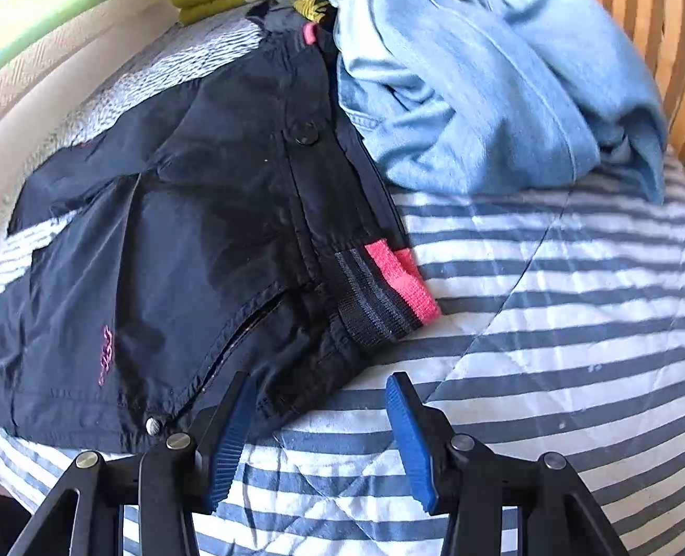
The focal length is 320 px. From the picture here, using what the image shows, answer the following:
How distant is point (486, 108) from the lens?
0.486 ft

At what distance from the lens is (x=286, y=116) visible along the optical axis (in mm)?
255

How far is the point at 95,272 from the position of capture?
19.8cm

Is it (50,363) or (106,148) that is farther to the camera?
(106,148)

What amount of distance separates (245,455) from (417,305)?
0.109m

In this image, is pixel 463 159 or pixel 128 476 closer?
pixel 128 476

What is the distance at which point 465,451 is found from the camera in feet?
0.230

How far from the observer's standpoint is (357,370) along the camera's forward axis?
139mm

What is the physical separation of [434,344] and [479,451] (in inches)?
3.10

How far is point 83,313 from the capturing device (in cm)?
18.1

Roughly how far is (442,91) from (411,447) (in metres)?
0.184

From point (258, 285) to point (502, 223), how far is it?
0.145 meters

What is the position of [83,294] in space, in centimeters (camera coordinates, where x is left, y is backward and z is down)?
(19.9, -18.9, 1.0)

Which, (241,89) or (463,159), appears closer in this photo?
(463,159)

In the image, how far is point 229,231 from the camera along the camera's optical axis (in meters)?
0.183

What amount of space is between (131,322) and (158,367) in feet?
0.130

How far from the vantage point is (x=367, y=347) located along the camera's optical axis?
0.137 meters

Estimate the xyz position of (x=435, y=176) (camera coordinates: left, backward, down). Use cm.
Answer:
(-5.8, -18.6, -6.2)

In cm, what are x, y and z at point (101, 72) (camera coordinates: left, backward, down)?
(100.1, -86.9, -90.5)

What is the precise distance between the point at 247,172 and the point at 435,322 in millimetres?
168

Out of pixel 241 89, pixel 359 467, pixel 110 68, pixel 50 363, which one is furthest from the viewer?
pixel 110 68

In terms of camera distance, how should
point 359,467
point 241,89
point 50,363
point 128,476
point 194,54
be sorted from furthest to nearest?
point 194,54, point 241,89, point 50,363, point 359,467, point 128,476

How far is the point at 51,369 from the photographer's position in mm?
164
